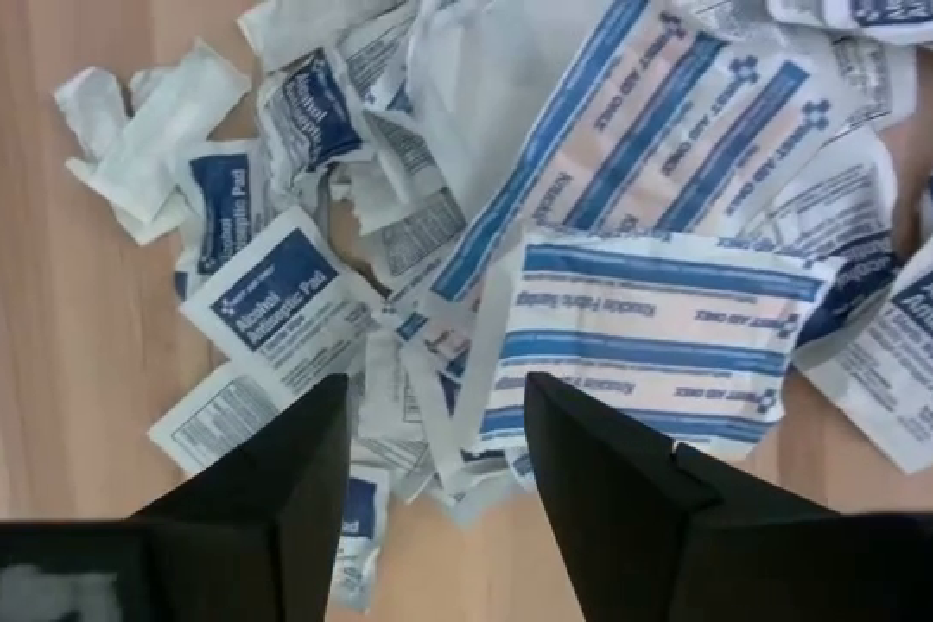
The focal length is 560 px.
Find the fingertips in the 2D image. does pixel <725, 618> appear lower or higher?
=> Lower.
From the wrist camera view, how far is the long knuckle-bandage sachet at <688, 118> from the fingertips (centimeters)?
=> ~8.1 cm.
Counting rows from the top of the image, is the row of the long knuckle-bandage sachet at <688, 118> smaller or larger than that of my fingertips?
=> Smaller.
